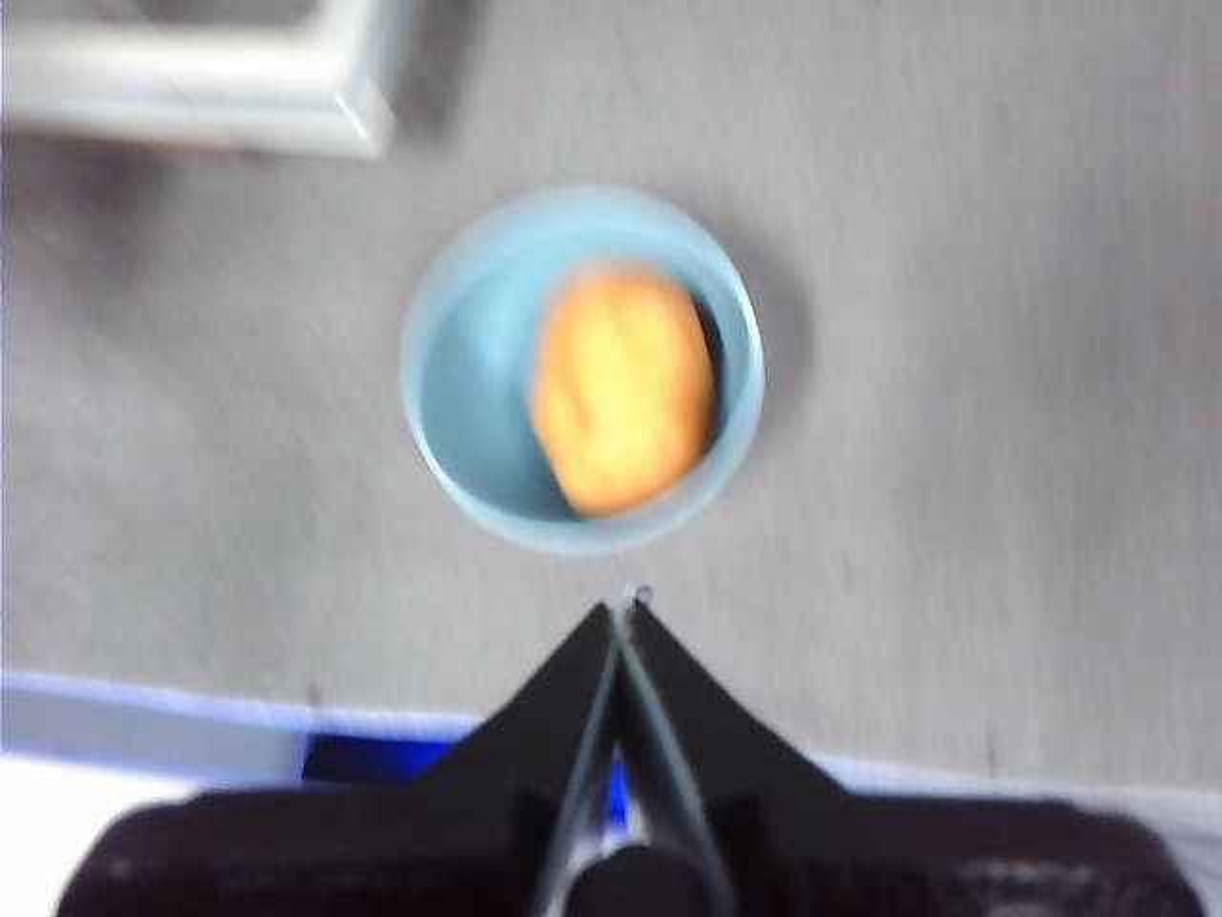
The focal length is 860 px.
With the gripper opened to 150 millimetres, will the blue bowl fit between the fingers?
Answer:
yes
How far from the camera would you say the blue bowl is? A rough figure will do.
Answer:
318 millimetres
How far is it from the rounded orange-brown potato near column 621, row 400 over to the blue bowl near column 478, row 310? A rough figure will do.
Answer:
75 millimetres
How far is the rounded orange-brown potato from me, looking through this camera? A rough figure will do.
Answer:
279 millimetres
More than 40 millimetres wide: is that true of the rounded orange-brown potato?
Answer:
yes
